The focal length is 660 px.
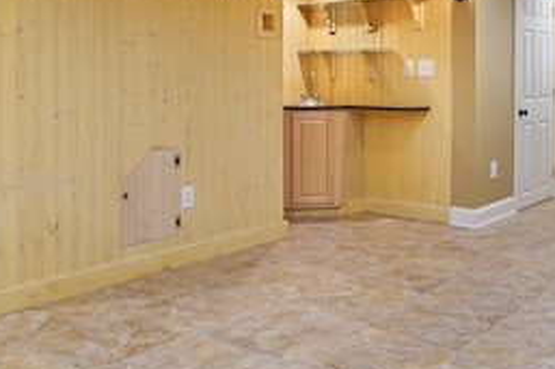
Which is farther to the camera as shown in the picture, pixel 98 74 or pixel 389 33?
pixel 389 33

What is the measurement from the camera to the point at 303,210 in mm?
5880

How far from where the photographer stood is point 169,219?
4.52m

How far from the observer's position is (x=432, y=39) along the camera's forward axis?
17.4 ft

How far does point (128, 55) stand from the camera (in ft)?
13.7

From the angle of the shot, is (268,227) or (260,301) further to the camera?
(268,227)

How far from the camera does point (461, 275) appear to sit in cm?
403

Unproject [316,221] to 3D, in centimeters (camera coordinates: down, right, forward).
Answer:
(29, 36, 572)

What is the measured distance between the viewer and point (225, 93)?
185 inches

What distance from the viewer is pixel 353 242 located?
4951mm

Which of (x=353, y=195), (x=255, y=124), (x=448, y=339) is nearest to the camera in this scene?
(x=448, y=339)

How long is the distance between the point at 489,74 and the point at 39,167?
3347mm

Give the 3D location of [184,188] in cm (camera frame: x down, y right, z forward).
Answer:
(1, -57, 457)

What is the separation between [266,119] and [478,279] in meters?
1.96

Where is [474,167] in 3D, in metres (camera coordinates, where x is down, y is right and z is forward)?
(-0.13, 1.59, 5.18)

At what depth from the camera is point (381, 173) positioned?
232 inches

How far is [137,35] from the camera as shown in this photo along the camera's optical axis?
165 inches

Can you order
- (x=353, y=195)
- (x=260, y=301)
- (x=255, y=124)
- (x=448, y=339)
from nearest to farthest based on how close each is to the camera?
(x=448, y=339) → (x=260, y=301) → (x=255, y=124) → (x=353, y=195)

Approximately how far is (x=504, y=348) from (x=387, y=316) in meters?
0.66

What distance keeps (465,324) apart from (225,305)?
4.20 feet

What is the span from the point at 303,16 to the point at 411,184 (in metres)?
1.96

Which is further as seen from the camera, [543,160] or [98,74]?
[543,160]

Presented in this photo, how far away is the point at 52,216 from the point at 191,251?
3.06ft
